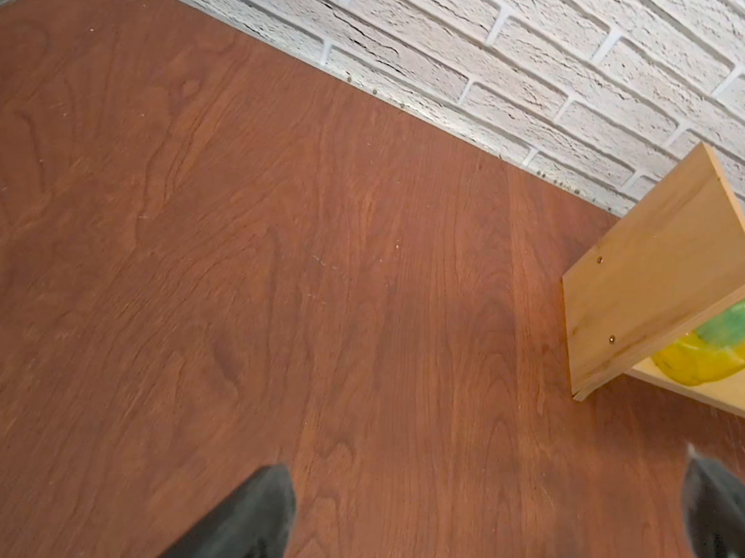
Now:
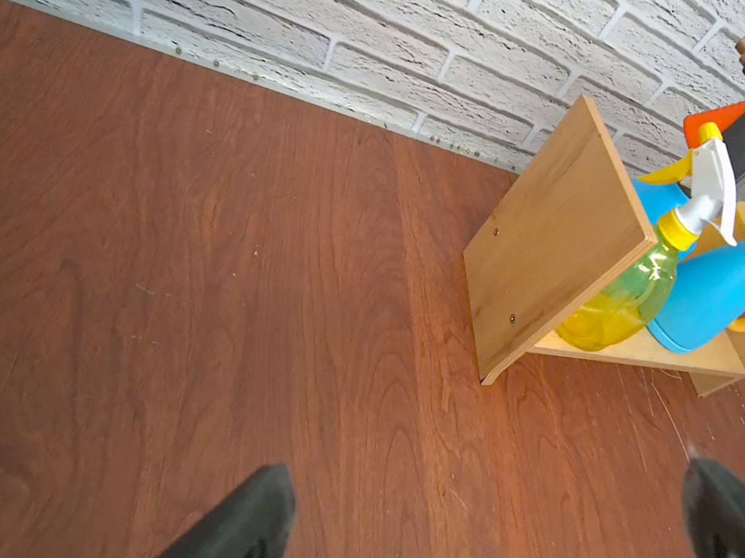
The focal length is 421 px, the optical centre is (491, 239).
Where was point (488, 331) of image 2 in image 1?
[584, 350]
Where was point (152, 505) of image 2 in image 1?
[314, 429]
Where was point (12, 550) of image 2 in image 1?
[224, 435]
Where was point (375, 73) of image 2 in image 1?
[500, 110]
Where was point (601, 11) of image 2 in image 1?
[717, 71]
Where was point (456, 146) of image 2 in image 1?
[559, 182]
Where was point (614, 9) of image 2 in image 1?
[730, 70]
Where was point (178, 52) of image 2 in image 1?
[349, 80]
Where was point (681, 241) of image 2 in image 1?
out of view
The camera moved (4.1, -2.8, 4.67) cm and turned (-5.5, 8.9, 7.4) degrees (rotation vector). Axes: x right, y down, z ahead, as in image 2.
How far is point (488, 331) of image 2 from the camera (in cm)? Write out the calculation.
Match in image 1: (584, 350)
Lens distortion: small
Without the rotation = (584, 350) rotated by (5.5, -8.9, -7.4) degrees = (526, 298)
Disparity in x = 526 - 488 = 38 px
Pixels from centre = 526 - 491 = 35 px
Depth = (focal length × move right - pixels from centre × move ahead) / disparity = (421 × 4.1 - 35 × 4.67) / 38 = (1726.1 - 163.45) / 38 = 1562.65 / 38 = 41.1 cm
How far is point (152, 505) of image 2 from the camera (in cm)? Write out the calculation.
Match in image 1: (314, 429)
Lens distortion: small, but non-square pixels can throw off triangulation
Estimated depth ≈ 24.7 cm
